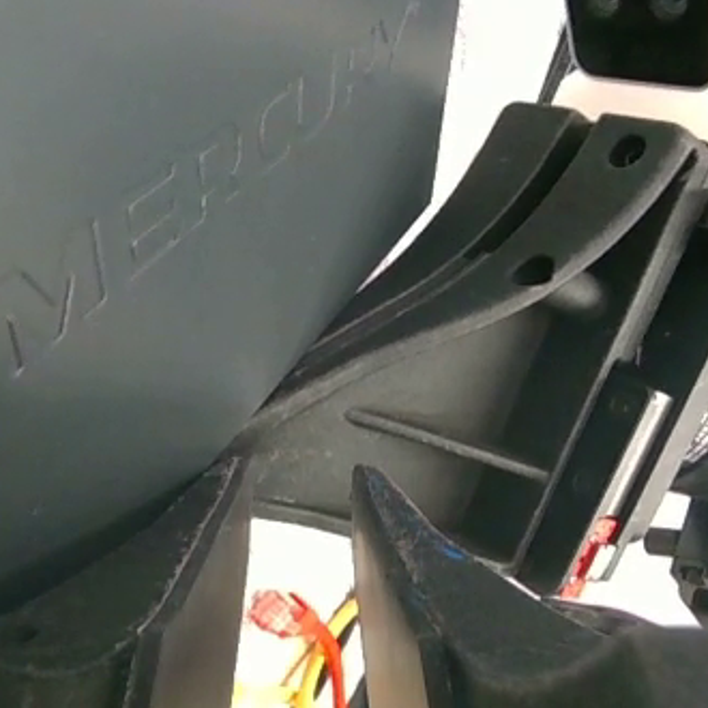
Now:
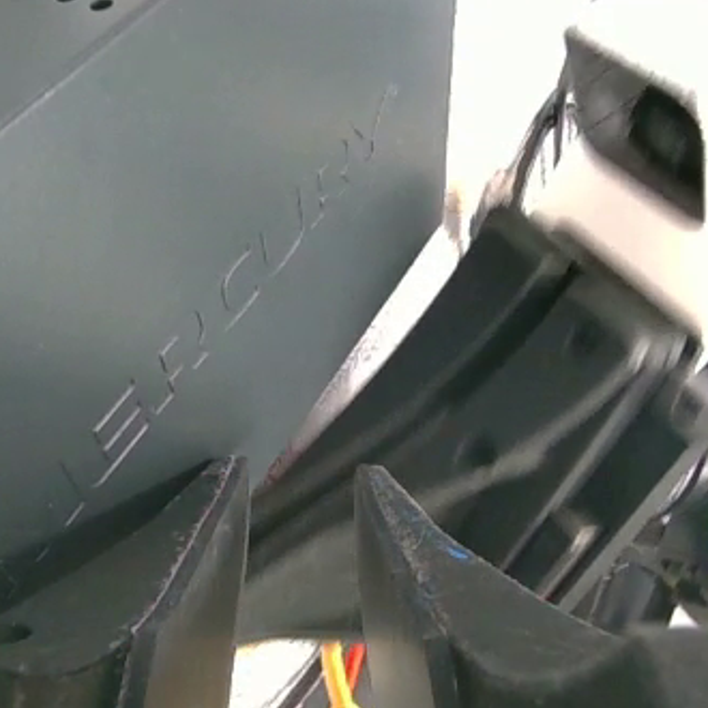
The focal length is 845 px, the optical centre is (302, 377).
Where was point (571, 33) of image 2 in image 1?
moved
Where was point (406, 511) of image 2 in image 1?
on the gripper
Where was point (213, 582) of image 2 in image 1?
on the gripper
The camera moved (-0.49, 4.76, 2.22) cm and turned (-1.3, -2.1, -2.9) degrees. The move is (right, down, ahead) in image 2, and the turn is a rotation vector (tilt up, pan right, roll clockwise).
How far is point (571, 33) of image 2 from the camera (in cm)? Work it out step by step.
In image 1: it moved, so can't triangulate
Depth by eye: about 16.3 cm
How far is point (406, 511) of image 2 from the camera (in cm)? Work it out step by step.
In image 1: it moves with the camera, so can't triangulate
Depth by eye: about 11.3 cm
